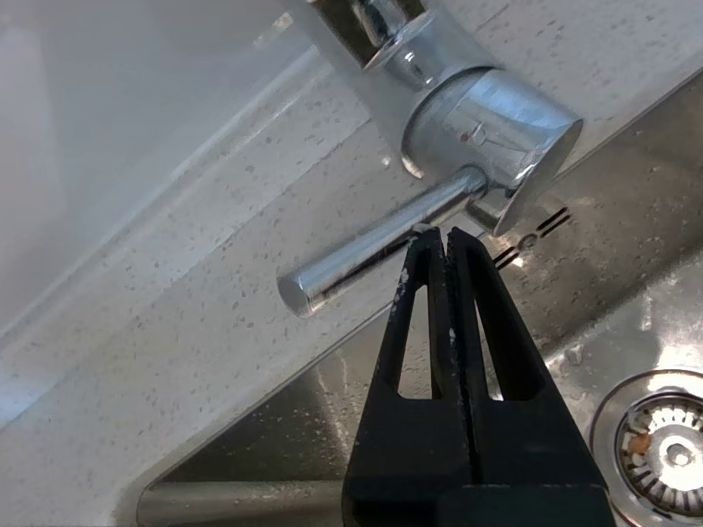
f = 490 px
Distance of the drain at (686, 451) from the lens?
31.4 cm
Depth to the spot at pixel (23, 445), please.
30.0 cm
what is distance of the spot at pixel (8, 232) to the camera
27.5 cm
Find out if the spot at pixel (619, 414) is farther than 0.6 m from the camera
no
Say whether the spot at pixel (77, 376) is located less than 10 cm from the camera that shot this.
no
